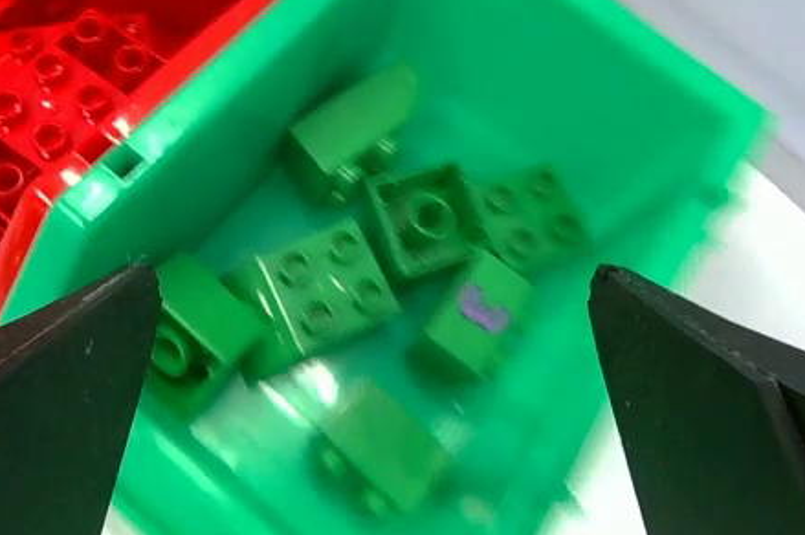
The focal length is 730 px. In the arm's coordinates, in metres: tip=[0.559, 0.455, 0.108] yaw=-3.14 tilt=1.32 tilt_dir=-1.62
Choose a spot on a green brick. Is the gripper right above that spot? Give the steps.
Green brick: pixel (321, 292)
Where the gripper would land: (320, 372)
Gap right in the image ≈ -0.003 m
Gap up in the image ≈ 0.019 m
Image right, in the arm's axes = (cos(yaw), sin(yaw)) = (cos(-3.14), sin(-3.14)) = (-1.000, -0.002)
Image up, in the arm's axes = (-sin(yaw), cos(yaw)) = (0.002, -1.000)
Move = gap right · image right + gap up · image up = -0.003 · (-1.000, -0.002) + 0.019 · (0.002, -1.000) = (0.003, -0.019) m
New position = tip + move = (0.559, 0.455) + (0.003, -0.019) = (0.562, 0.436) m
Distance to move = √(0.003² + (-0.019)²) = 0.019 m
Lined up (within 0.02 m)? 0.019 < 0.02, so yes
